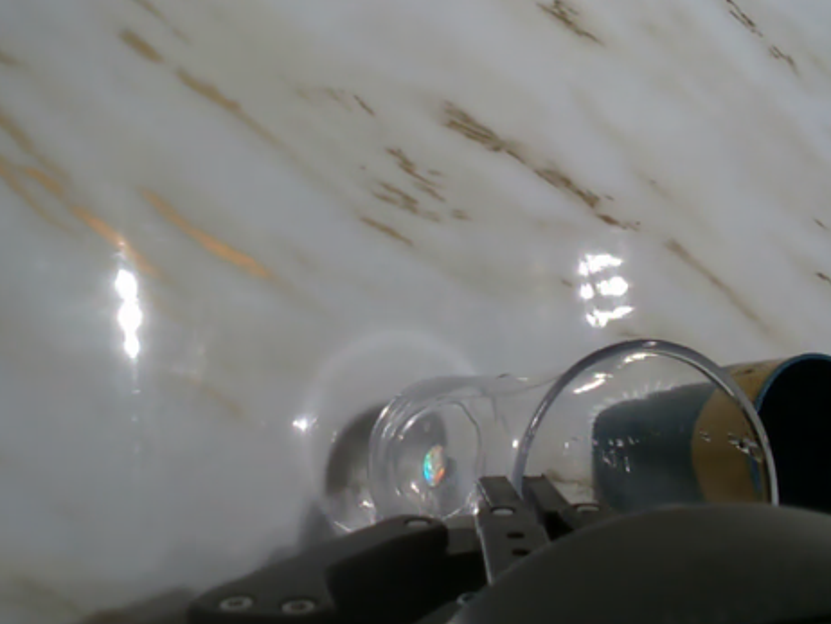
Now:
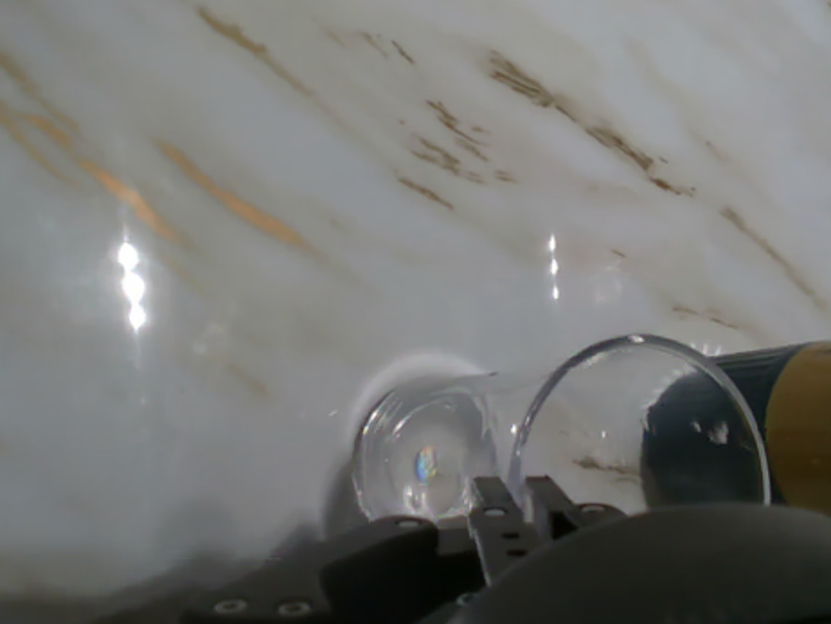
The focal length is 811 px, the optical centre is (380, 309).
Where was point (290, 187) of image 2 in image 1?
[261, 228]
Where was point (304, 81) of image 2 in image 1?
[274, 133]
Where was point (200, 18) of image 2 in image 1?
[180, 80]
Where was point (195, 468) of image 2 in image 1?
[173, 481]
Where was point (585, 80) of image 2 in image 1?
[535, 126]
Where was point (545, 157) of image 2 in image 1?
[498, 196]
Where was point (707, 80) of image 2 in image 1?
[651, 123]
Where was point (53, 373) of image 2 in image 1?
[46, 396]
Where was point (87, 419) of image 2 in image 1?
[76, 437]
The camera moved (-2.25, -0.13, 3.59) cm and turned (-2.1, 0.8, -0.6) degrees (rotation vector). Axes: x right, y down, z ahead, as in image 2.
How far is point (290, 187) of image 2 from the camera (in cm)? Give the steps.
Same point in image 1: (261, 228)
Lens distortion: small
With the camera's turn undone = (261, 228) rotated by (2.1, -0.8, 0.6) degrees = (250, 196)
Disparity in x = 250 - 290 = -40 px
Pixels from centre = 250 - 380 = -130 px
Depth = (focal length * move right - pixels from centre * move ahead) / disparity = (811 * (-2.25) - (-130) * 3.59) / (-40) = (-1824.75 - (-466.7)) / (-40) = -1358.05 / (-40) = 34.0 cm
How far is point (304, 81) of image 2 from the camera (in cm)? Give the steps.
Same point in image 1: (274, 133)
Lens distortion: small
With the camera's turn undone = (274, 133) rotated by (2.1, -0.8, 0.6) degrees = (264, 100)
Disparity in x = 264 - 304 = -40 px
Pixels from centre = 264 - 380 = -116 px
Depth = (focal length * move right - pixels from centre * move ahead) / disparity = (811 * (-2.25) - (-116) * 3.59) / (-40) = (-1824.75 - (-416.44)) / (-40) = -1408.31 / (-40) = 35.2 cm
